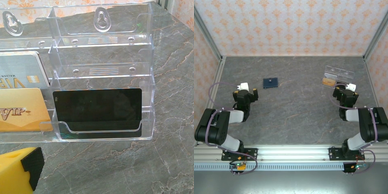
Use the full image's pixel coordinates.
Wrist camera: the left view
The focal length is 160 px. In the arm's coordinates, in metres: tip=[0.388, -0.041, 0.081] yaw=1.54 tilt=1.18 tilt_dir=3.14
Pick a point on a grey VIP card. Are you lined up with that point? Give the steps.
Grey VIP card: pixel (16, 73)
Where the gripper would land, going straight down: (125, 182)
Offset right in the picture: about -0.103 m
Offset up in the picture: about 0.083 m
Picture right, in the arm's axes = (cos(yaw), sin(yaw)) = (cos(1.54), sin(1.54)) = (0.031, 1.000)
Picture up, in the arm's axes = (-sin(yaw), cos(yaw)) = (-1.000, 0.031)
Move = offset right * picture right + offset up * picture up = -0.103 * (0.031, 1.000) + 0.083 * (-1.000, 0.031) = (-0.086, -0.100) m
Goal = tip + move = (0.388, -0.041) + (-0.086, -0.100) = (0.302, -0.141) m
Distance to move = sqrt((-0.086)^2 + (-0.100)^2) = 0.132 m
Lined up (within 0.02 m)? 0.132 >= 0.02, so no
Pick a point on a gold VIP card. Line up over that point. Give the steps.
Gold VIP card: pixel (16, 110)
Where the gripper would land, going straight down: (125, 182)
Offset right in the picture: about -0.108 m
Offset up in the picture: about 0.060 m
Picture right, in the arm's axes = (cos(yaw), sin(yaw)) = (cos(1.54), sin(1.54)) = (0.031, 1.000)
Picture up, in the arm's axes = (-sin(yaw), cos(yaw)) = (-1.000, 0.031)
Move = offset right * picture right + offset up * picture up = -0.108 * (0.031, 1.000) + 0.060 * (-1.000, 0.031) = (-0.063, -0.106) m
Goal = tip + move = (0.388, -0.041) + (-0.063, -0.106) = (0.325, -0.147) m
Distance to move = sqrt((-0.063)^2 + (-0.106)^2) = 0.123 m
Lined up already (within 0.02 m)? 0.123 >= 0.02, so no
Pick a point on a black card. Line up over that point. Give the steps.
Black card: pixel (97, 106)
Where the gripper would land, going straight down: (125, 182)
Offset right in the picture: about -0.025 m
Offset up in the picture: about 0.059 m
Picture right, in the arm's axes = (cos(yaw), sin(yaw)) = (cos(1.54), sin(1.54)) = (0.031, 1.000)
Picture up, in the arm's axes = (-sin(yaw), cos(yaw)) = (-1.000, 0.031)
Move = offset right * picture right + offset up * picture up = -0.025 * (0.031, 1.000) + 0.059 * (-1.000, 0.031) = (-0.060, -0.023) m
Goal = tip + move = (0.388, -0.041) + (-0.060, -0.023) = (0.328, -0.064) m
Distance to move = sqrt((-0.060)^2 + (-0.023)^2) = 0.064 m
Lined up already (within 0.02 m)? 0.064 >= 0.02, so no
